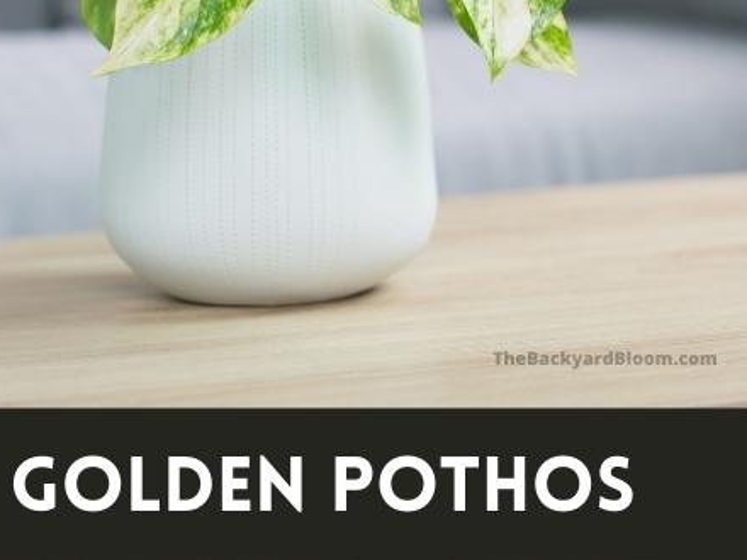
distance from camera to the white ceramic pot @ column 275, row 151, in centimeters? 109.0 centimeters.
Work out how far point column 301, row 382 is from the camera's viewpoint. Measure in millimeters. 996 millimeters.
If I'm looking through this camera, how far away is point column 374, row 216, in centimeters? 110.5 centimeters.
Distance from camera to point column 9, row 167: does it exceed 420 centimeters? No.
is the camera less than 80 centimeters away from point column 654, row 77 No.
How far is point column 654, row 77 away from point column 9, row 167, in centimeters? 53.5 centimeters.
